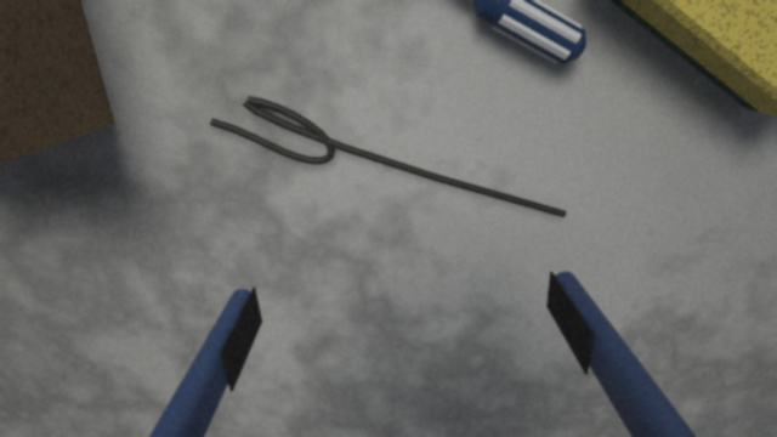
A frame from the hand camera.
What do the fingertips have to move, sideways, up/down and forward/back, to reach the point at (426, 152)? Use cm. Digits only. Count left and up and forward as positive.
-1.2, 1.4, 8.3
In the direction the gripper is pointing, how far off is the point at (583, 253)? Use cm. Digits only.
8.3
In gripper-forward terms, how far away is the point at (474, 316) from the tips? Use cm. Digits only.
8.3
